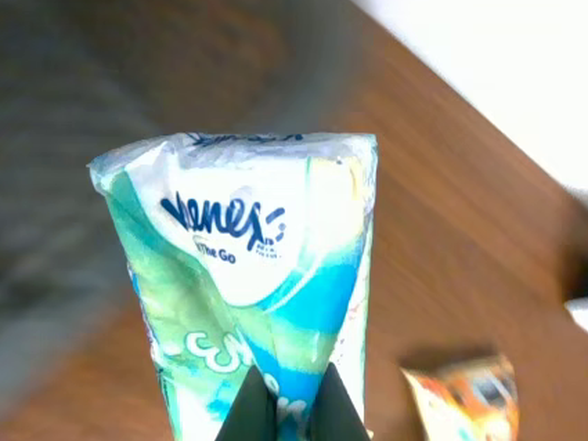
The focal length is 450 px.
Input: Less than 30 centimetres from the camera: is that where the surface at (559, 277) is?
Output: no
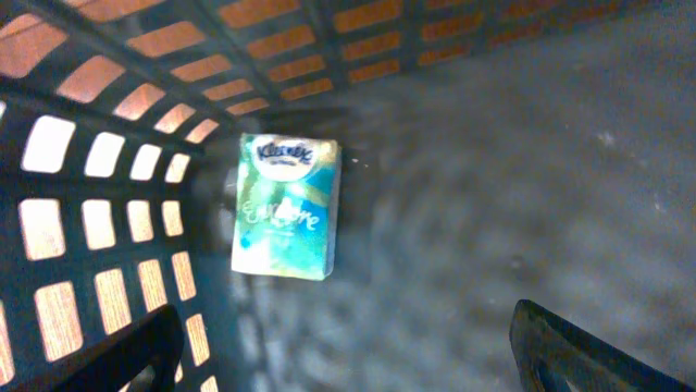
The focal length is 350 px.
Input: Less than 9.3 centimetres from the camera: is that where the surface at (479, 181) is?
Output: no
